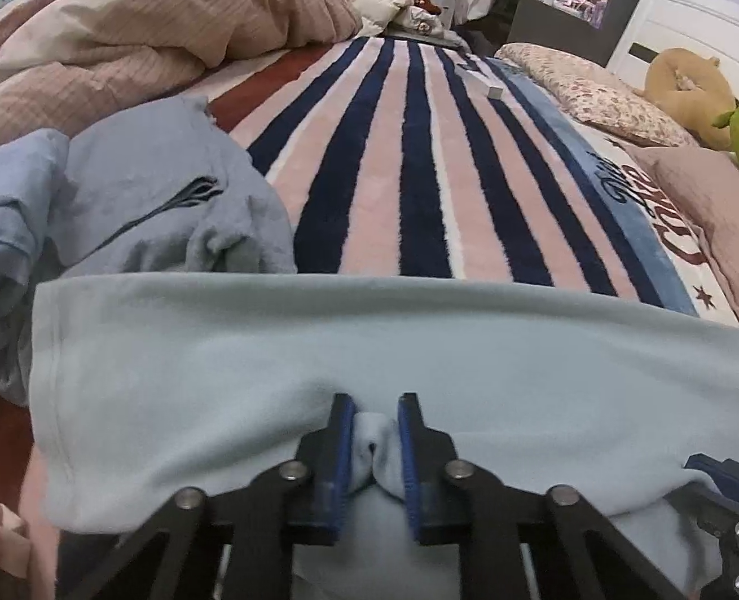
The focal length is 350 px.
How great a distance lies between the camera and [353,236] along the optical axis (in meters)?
0.214

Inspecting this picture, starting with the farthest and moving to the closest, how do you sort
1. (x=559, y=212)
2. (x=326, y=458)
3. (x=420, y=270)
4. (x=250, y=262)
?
(x=559, y=212)
(x=420, y=270)
(x=250, y=262)
(x=326, y=458)

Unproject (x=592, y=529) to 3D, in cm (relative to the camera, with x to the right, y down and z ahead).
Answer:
(4.8, 4.9, 5.0)

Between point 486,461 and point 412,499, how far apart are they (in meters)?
0.062

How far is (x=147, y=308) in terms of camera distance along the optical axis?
12.5 centimetres

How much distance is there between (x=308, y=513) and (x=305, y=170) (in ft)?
0.821

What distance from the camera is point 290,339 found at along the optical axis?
144 millimetres

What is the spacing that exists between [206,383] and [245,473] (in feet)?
0.122

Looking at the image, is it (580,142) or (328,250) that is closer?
(328,250)

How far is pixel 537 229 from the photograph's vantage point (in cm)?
25.0

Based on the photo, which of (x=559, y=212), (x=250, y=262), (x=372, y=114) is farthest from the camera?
(x=372, y=114)

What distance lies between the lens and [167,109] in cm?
25.2

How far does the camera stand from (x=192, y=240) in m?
0.140

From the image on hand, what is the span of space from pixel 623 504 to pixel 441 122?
0.409 m

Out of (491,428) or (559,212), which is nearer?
(491,428)

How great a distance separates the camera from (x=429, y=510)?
67 millimetres

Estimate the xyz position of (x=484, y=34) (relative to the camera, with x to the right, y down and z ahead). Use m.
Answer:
(0.518, -1.224, 1.170)

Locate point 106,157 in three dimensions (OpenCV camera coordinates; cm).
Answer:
(-21.2, -11.8, 20.1)

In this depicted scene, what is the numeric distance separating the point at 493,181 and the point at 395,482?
27.3cm

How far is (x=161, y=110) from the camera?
251 mm

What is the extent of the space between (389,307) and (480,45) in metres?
1.772

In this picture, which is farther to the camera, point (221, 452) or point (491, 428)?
point (491, 428)

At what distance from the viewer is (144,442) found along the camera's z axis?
0.099 metres
